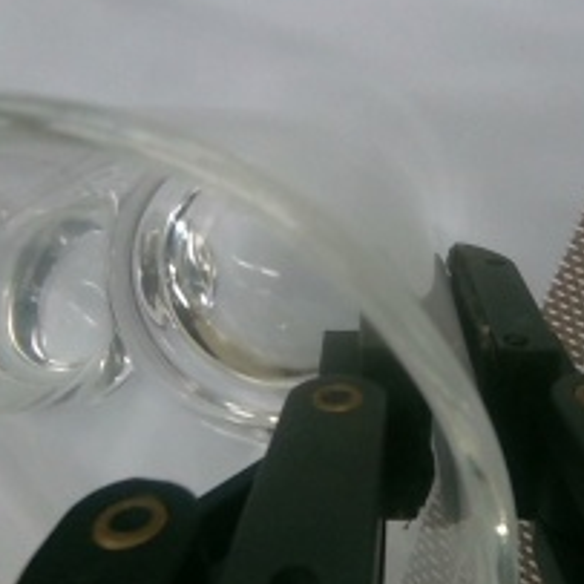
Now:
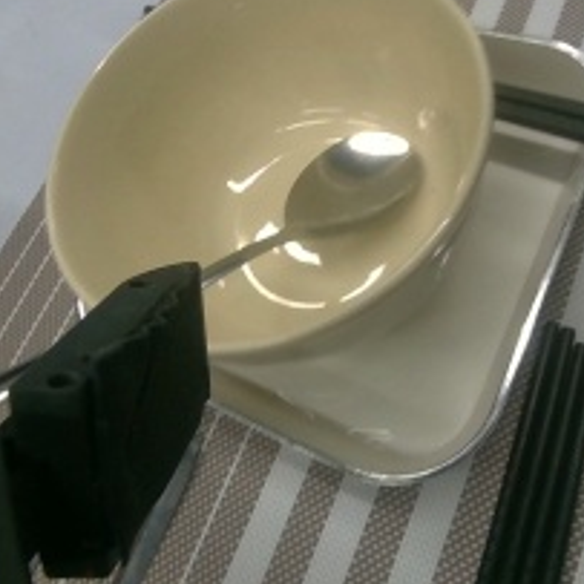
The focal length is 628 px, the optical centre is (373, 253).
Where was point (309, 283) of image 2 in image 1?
out of view
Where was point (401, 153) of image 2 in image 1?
out of view
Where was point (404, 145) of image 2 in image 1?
out of view
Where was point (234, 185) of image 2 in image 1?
out of view
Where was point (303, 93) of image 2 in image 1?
out of view
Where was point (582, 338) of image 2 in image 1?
out of view
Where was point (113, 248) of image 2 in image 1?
out of view
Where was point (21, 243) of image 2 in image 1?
out of view
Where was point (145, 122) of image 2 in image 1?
out of view
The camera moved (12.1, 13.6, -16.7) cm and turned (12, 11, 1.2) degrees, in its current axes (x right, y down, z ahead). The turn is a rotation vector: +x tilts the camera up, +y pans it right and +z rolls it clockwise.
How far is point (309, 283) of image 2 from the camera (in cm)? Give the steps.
Same point in image 1: out of view, so can't triangulate
Depth ≈ 20.4 cm
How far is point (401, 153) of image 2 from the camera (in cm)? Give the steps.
Same point in image 1: out of view, so can't triangulate
Depth ≈ 19.8 cm
